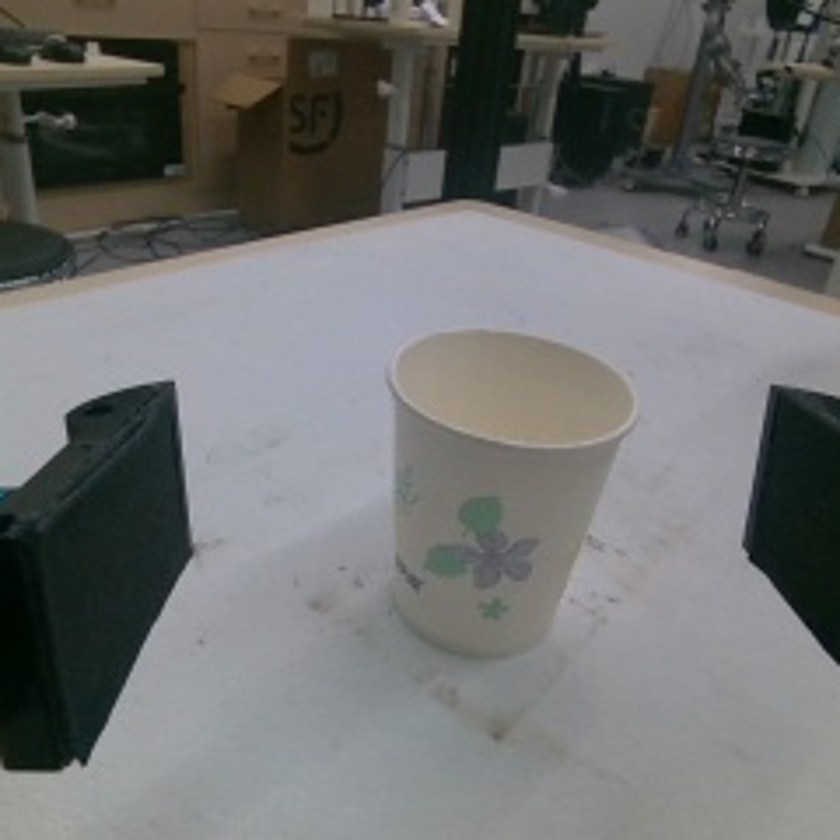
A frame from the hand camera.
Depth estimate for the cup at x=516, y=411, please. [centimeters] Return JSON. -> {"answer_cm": 23.8}
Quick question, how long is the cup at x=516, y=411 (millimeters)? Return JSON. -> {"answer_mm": 96}
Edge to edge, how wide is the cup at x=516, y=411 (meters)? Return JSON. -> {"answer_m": 0.055}
